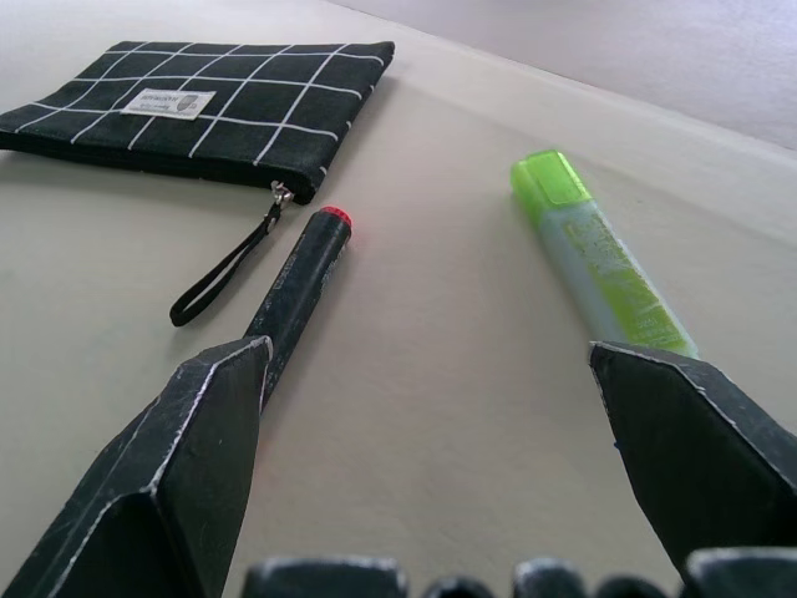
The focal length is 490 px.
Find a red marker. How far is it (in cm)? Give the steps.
Location: (300, 287)
Endpoints: (269, 292), (311, 313)
Size in pixels = √((311 − 269)² + (313 − 292)²) = 47 px
Physical size ≈ 1.6 cm
Depth = focal length × physical size ÷ size in pixels = 490 × 1.6 ÷ 47 = 16.7 cm
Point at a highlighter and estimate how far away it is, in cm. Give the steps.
Location: (599, 256)
Endpoints: (568, 287), (625, 248)
Size in pixels = √((625 − 568)² + (287 − 248)²) = 69 px
Physical size ≈ 2.2 cm
Depth = focal length × physical size ÷ size in pixels = 490 × 2.2 ÷ 69 = 15.6 cm
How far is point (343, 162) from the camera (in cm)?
23.3
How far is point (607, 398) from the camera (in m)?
0.096
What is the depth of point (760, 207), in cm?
19.1
